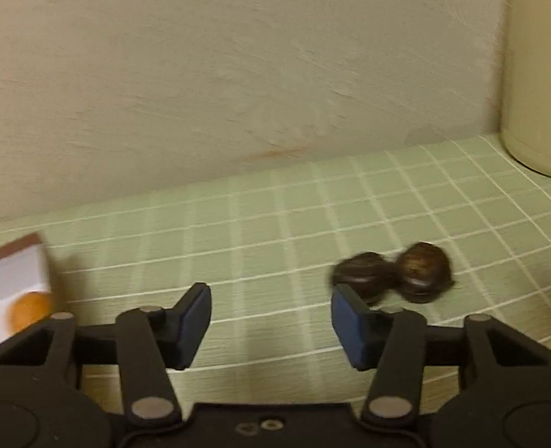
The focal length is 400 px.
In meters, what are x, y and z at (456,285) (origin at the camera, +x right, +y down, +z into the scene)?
(0.114, 0.040, 0.234)

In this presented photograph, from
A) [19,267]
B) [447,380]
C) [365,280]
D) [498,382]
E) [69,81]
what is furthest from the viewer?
[69,81]

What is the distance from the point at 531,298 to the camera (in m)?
0.212

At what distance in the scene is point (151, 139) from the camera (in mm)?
375

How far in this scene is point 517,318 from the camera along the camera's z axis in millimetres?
203

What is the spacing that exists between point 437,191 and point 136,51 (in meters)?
0.292

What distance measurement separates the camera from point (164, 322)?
0.104m

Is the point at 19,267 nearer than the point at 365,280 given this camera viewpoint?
No

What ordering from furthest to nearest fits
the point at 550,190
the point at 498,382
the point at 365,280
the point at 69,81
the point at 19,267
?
the point at 69,81, the point at 550,190, the point at 19,267, the point at 365,280, the point at 498,382

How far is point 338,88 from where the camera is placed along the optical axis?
14.49 inches

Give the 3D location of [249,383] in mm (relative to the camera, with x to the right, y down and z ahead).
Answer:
(-14, 85, 202)

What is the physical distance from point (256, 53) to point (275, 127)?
0.076 m

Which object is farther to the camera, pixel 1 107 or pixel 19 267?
pixel 1 107

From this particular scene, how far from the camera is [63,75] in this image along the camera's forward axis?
325 millimetres

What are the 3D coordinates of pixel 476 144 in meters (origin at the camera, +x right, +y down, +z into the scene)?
(0.208, -0.079, 0.374)

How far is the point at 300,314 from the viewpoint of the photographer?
0.779 ft

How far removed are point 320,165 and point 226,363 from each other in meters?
0.220

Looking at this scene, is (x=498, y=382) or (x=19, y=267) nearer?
(x=498, y=382)

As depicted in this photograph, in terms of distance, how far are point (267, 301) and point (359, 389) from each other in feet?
0.277

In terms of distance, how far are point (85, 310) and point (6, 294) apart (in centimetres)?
8.2

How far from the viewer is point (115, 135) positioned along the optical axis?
14.43 inches

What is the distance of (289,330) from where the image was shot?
0.229 m

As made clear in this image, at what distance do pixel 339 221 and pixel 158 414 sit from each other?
0.843 feet
